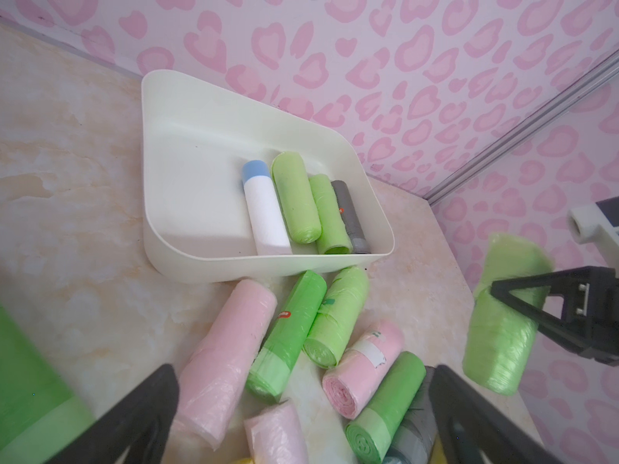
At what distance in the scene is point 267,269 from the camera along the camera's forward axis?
0.300m

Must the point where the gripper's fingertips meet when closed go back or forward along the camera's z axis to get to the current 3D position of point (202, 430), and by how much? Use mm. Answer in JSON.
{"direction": "forward", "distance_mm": 102}

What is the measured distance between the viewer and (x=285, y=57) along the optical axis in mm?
443

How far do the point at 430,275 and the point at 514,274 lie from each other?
1.161 feet

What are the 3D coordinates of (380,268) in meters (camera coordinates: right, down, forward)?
(0.136, 0.066, 0.504)

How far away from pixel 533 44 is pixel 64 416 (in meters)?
0.824

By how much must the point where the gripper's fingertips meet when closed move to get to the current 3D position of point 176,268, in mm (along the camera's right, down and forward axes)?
(-124, -18, 148)

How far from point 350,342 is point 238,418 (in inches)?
6.95

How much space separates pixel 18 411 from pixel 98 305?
0.292 feet

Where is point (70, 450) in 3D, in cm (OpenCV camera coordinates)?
(-5.6, 4.8, 5.9)

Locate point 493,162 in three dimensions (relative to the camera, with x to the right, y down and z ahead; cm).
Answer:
(51.0, -18.1, 73.2)

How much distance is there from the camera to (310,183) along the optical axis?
443 millimetres

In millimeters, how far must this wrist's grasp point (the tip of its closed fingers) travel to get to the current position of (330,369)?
236

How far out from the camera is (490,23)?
0.464m

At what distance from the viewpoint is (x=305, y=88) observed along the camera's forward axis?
1.615 ft

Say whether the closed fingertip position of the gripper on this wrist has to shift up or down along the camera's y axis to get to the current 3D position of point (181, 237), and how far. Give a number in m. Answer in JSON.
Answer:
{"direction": "up", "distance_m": 0.044}

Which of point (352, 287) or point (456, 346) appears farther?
point (456, 346)

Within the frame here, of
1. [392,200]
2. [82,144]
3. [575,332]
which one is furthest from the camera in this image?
[392,200]

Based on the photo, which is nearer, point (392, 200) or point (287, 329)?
point (287, 329)

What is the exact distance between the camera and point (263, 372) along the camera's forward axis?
9.83 inches

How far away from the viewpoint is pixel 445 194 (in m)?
0.820

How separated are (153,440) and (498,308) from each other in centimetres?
28.7

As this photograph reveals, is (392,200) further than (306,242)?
Yes

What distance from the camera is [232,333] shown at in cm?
24.7

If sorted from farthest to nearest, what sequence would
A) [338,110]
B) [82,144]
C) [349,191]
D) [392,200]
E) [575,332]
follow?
[392,200] > [338,110] > [349,191] > [82,144] > [575,332]

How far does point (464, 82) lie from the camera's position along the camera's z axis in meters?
0.548

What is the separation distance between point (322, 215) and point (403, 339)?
0.676 ft
